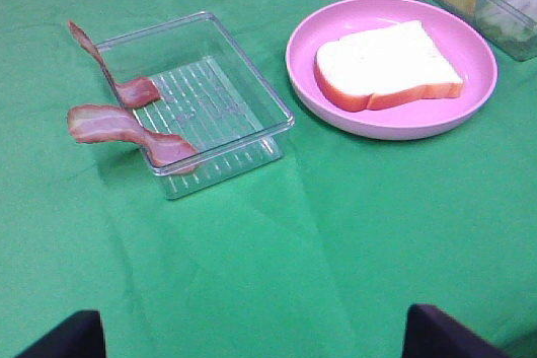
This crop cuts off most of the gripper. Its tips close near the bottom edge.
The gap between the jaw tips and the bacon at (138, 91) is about 449 millimetres.
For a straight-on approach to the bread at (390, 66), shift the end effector 146 millimetres right and 29 millimetres up.
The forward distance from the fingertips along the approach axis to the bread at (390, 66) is 423 millimetres.
